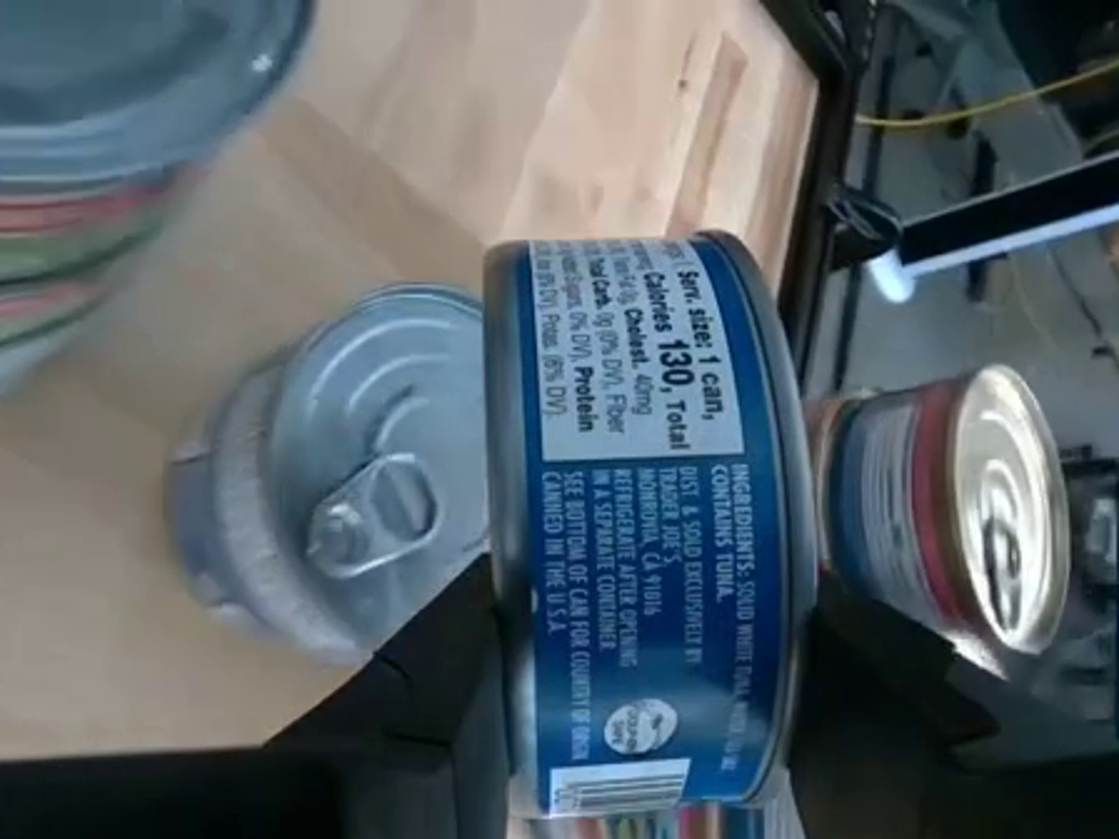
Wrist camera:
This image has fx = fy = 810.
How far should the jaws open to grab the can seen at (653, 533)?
That'd be about 3.4 cm.

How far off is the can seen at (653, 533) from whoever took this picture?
The camera is 8.5 cm from the can seen at (653, 533).

